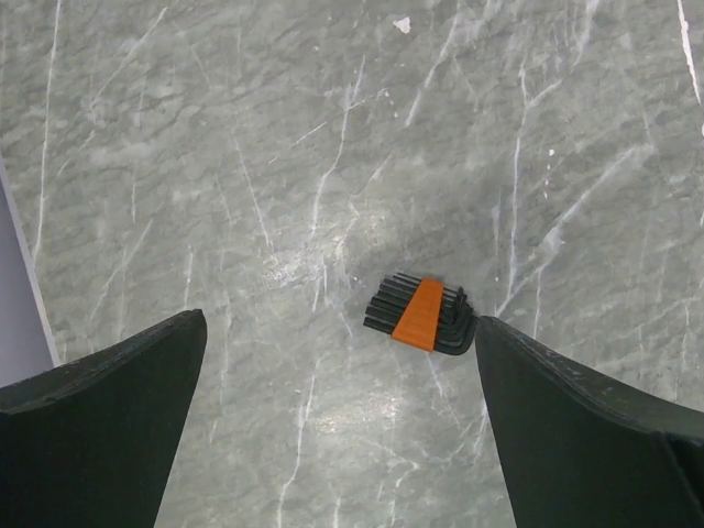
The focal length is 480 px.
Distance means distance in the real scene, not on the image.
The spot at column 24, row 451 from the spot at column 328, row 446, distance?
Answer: 314mm
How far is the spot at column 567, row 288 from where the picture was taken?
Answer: 333mm
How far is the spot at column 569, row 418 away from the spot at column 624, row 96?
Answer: 311mm
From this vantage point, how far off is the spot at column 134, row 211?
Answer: 364mm
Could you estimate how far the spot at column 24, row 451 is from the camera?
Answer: 70mm
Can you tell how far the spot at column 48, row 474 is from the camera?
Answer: 76mm
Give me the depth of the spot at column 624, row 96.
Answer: 319mm
